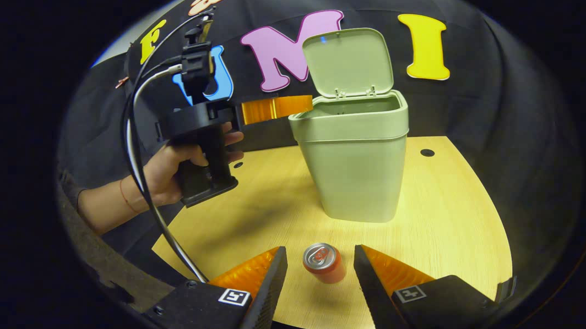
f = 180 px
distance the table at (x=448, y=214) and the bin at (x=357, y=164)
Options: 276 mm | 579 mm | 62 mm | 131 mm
276 mm

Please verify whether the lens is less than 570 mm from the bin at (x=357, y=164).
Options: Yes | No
Yes

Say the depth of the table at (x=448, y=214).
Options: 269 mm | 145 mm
269 mm

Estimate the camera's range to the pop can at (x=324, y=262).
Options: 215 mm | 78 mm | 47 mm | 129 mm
215 mm

